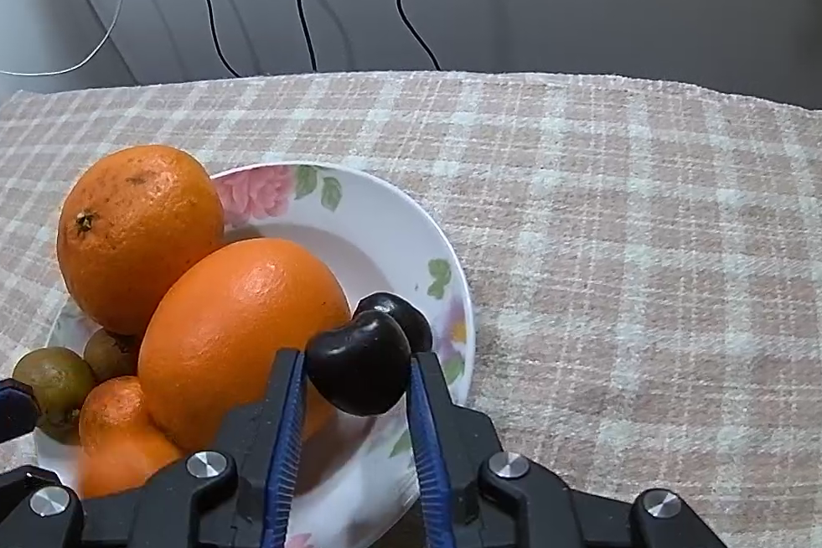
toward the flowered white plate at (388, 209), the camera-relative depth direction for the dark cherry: farther
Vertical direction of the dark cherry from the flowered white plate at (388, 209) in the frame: down
